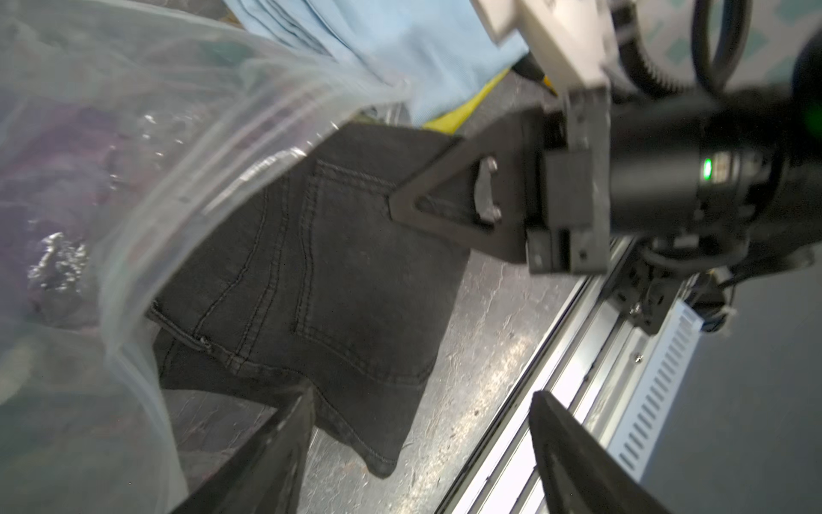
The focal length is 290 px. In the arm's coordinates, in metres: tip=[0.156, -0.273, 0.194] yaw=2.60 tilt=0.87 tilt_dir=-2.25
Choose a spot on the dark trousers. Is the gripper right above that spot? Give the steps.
Dark trousers: pixel (333, 267)
Going straight down, the gripper lands at: (390, 395)
Error right in the image ≈ -0.040 m
Error up in the image ≈ 0.068 m
Image right, in the arm's axes = (cos(yaw), sin(yaw)) = (cos(2.60), sin(2.60)) = (-0.857, 0.516)
Image up, in the arm's axes = (-sin(yaw), cos(yaw)) = (-0.516, -0.857)
Move = error right × image right + error up × image up = -0.040 × (-0.857, 0.516) + 0.068 × (-0.516, -0.857) = (-0.001, -0.079) m
Goal = tip + move = (0.156, -0.273) + (-0.001, -0.079) = (0.155, -0.352) m
Length of the move = √((-0.001)² + (-0.079)²) = 0.079 m
Lined up (within 0.02 m)? 0.079 ≥ 0.02, so no
